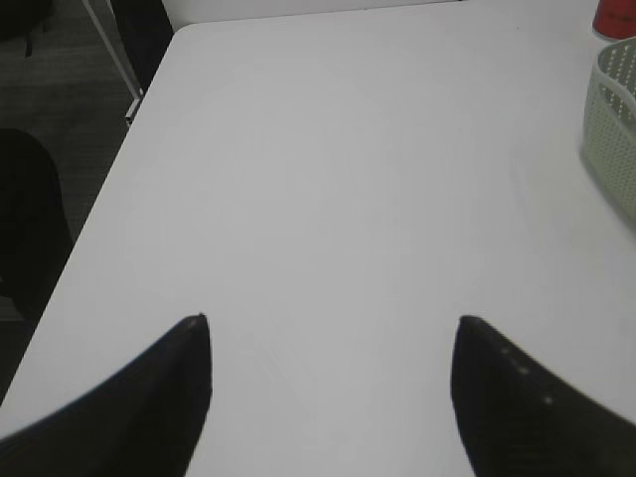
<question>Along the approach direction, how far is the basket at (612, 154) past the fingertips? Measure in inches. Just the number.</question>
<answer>10.3</answer>
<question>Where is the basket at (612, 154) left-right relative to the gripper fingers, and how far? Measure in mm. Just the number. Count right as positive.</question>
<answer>215</answer>
